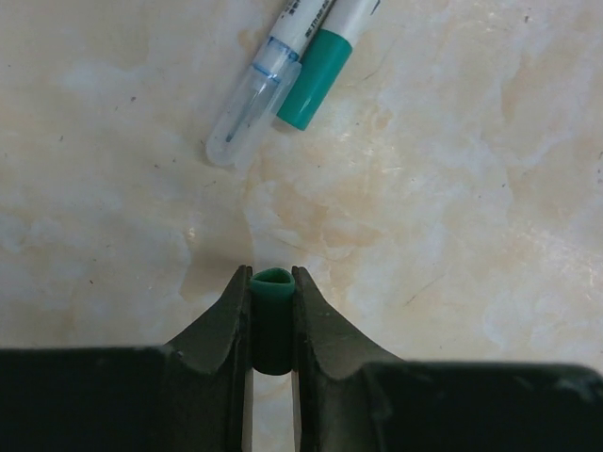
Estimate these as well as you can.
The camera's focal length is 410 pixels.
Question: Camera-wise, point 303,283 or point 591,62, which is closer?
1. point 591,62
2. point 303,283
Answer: 2

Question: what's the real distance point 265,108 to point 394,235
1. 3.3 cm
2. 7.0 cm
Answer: 2

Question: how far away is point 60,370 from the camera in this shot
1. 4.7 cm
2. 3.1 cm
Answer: 2

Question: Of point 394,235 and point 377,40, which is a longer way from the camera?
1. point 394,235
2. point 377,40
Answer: 1

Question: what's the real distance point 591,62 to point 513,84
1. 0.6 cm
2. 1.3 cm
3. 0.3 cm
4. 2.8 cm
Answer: 4

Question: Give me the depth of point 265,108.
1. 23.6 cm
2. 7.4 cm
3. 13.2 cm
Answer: 3

